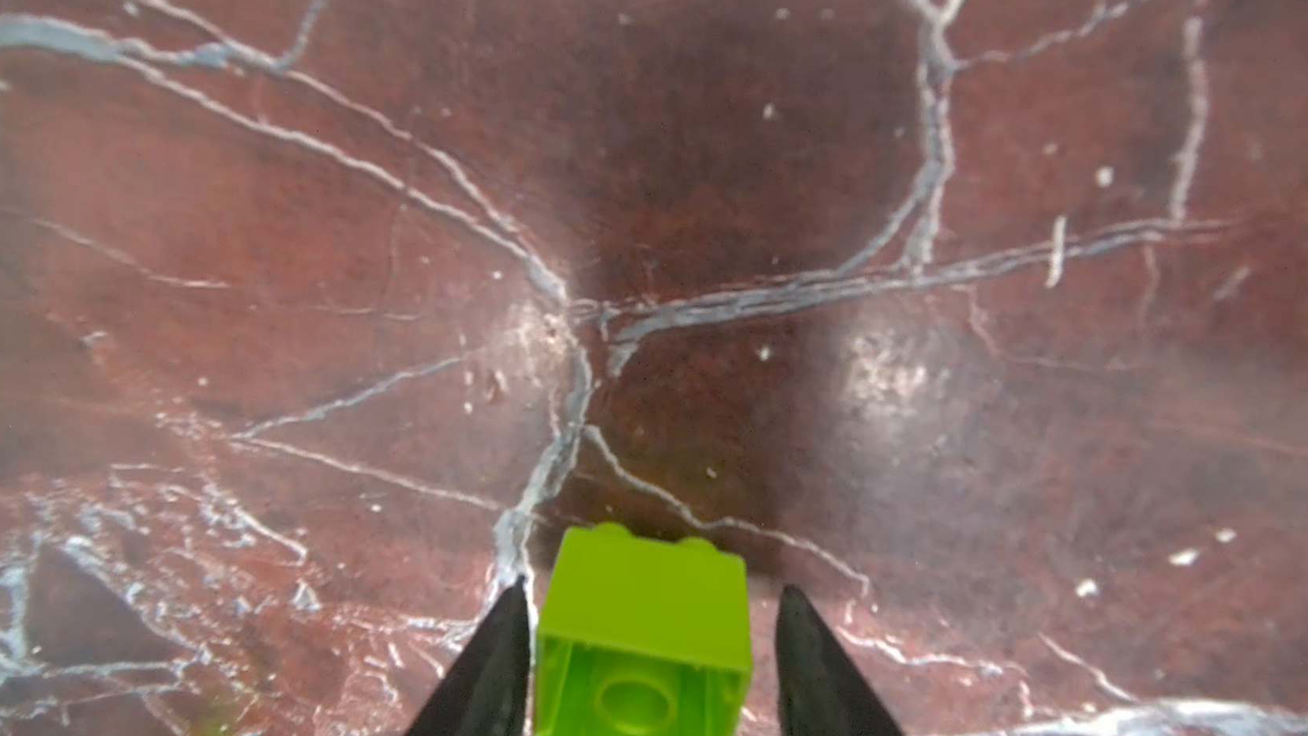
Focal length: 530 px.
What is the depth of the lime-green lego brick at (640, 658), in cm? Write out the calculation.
Real span ≈ 3.3 cm
Opposite edges: (537, 640), (751, 679)
Apparent span = √((751 − 537)² + (679 − 640)²) = 218 px
Distance from the camera = focal length × real span / apparent span = 530 × 3.3 / 218 = 8.0 cm
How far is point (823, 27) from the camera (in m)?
0.07
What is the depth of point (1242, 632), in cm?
9.4
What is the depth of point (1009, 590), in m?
0.10
